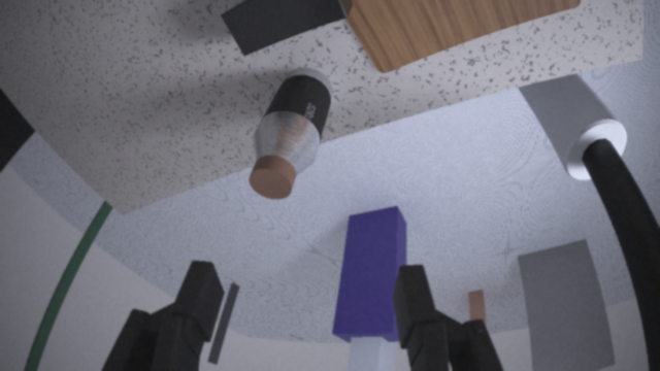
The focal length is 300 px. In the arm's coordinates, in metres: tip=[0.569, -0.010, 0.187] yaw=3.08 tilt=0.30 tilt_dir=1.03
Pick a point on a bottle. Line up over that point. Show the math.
Bottle: at (290, 132)
Spot straight below the gripper: (352, 62)
Gap right in the image ≈ -0.033 m
Gap up in the image ≈ -0.013 m
Image right, in the arm's axes = (cos(yaw), sin(yaw)) = (cos(3.08), sin(3.08)) = (-0.998, 0.062)
Image up, in the arm's axes = (-sin(yaw), cos(yaw)) = (-0.062, -0.998)
Move = gap right * image right + gap up * image up = -0.033 * (-0.998, 0.062) + (-0.013) * (-0.062, -0.998) = (0.034, 0.011) m
Goal = tip + move = (0.569, -0.010) + (0.034, 0.011) = (0.603, 0.001) m
Distance to move = sqrt(0.034^2 + 0.011^2) = 0.036 m
Already lined up (within 0.02 m)? 0.036 >= 0.02, so no
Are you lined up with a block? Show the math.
Block: at (279, 20)
Spot straight below the gripper: (352, 62)
Gap right in the image ≈ -0.047 m
Gap up in the image ≈ 0.052 m
Image right, in the arm's axes = (cos(yaw), sin(yaw)) = (cos(3.08), sin(3.08)) = (-0.998, 0.062)
Image up, in the arm's axes = (-sin(yaw), cos(yaw)) = (-0.062, -0.998)
Move = gap right * image right + gap up * image up = -0.047 * (-0.998, 0.062) + 0.052 * (-0.062, -0.998) = (0.044, -0.055) m
Goal = tip + move = (0.569, -0.010) + (0.044, -0.055) = (0.613, -0.065) m
Distance to move = sqrt(0.044^2 + (-0.055)^2) = 0.070 m
Lined up (within 0.02 m)? 0.070 >= 0.02, so no
